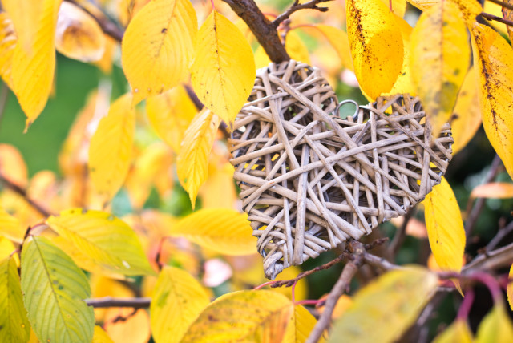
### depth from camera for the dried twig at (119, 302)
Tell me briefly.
Approximately 19.7 inches.

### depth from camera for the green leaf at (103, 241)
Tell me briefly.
Approximately 17.0 inches.

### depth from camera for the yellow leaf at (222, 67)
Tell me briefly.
Approximately 14.5 inches.

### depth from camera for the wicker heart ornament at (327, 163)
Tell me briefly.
Approximately 14.4 inches.

